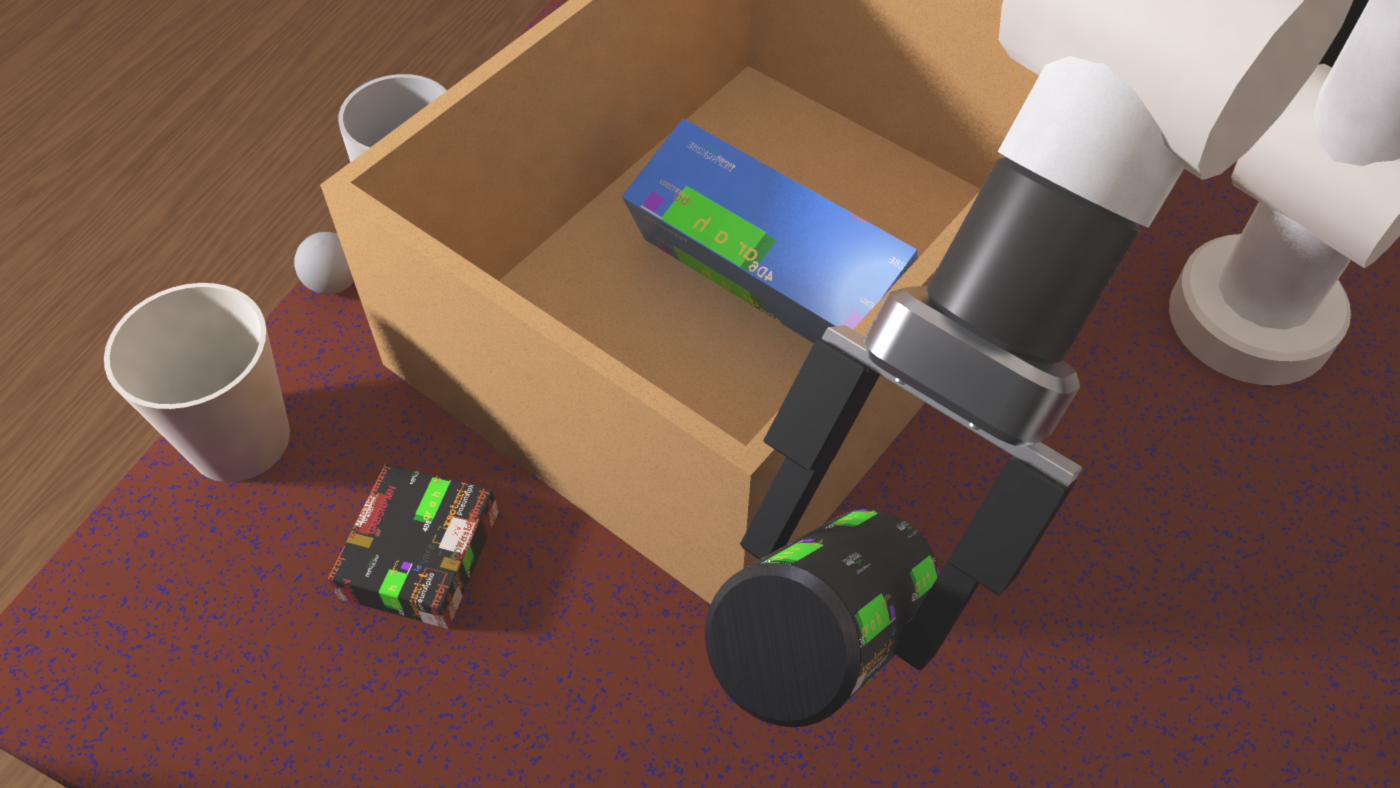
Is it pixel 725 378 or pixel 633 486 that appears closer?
pixel 633 486

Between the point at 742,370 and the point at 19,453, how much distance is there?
1423 millimetres

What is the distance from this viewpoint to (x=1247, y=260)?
2.554 feet

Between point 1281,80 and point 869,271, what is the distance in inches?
13.76

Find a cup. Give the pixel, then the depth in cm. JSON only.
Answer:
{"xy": [195, 364], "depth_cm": 76.5}

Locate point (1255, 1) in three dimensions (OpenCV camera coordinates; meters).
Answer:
(0.180, -0.127, 0.398)

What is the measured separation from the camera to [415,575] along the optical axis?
2.301 ft

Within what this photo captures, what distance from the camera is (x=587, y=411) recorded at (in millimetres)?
651

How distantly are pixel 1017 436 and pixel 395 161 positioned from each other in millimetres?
409

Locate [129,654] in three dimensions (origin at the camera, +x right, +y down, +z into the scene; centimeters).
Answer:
(-32.7, 14.9, 70.3)

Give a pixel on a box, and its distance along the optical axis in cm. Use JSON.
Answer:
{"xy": [763, 234], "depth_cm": 79.2}

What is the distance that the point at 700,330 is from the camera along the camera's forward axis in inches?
32.88

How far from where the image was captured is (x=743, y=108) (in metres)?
0.960

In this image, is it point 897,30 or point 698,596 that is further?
point 897,30

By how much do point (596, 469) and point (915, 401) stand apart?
8.52 inches

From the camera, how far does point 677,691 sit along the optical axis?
0.693 meters

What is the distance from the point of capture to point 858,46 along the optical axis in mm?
896

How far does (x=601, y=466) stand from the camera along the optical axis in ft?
2.263
